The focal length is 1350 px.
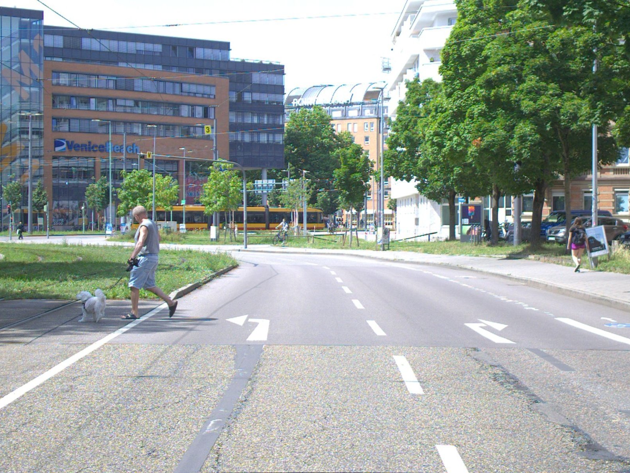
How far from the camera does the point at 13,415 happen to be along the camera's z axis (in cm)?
1055

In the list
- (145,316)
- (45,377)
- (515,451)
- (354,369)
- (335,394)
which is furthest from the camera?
(145,316)

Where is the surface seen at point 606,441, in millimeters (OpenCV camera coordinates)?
(2065, 1439, 9574)

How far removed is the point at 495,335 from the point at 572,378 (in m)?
5.13

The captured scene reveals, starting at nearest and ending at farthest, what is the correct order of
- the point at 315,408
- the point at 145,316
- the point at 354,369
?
the point at 315,408
the point at 354,369
the point at 145,316

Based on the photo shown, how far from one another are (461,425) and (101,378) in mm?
4049

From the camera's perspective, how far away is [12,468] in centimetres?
833

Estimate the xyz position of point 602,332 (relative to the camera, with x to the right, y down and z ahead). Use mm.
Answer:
(4199, 1393, 19756)

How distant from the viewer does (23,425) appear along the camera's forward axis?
10.0m

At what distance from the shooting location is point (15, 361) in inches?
561

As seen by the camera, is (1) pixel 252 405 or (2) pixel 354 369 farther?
(2) pixel 354 369

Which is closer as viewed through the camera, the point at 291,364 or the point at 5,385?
the point at 5,385

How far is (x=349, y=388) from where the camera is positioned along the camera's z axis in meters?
12.3

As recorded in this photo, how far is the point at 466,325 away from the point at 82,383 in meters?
8.88

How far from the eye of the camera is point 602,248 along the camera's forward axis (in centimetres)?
4065

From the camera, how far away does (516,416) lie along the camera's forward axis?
10.9 metres

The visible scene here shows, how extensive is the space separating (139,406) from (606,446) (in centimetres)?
383

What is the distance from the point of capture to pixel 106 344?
52.2ft

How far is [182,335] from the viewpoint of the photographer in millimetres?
17315

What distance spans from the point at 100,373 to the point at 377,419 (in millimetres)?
3800

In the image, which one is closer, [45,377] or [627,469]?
[627,469]

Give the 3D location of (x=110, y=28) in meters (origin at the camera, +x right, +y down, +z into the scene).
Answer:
(-4.54, -4.59, 29.97)

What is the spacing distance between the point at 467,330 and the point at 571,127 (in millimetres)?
31596
